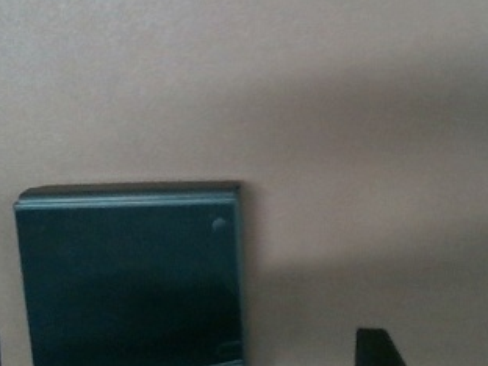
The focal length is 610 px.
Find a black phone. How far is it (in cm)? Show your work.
Location: (132, 301)
Edges: (27, 313), (242, 307)
Apparent span = √((242 - 27)² + (313 - 307)²) = 215 px
Real span ≈ 7.2 cm
Depth = focal length · real span / apparent span = 610 · 7.2 / 215 = 20.4 cm
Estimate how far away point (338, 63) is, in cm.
19.5
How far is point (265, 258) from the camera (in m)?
0.206
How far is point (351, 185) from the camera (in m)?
0.200
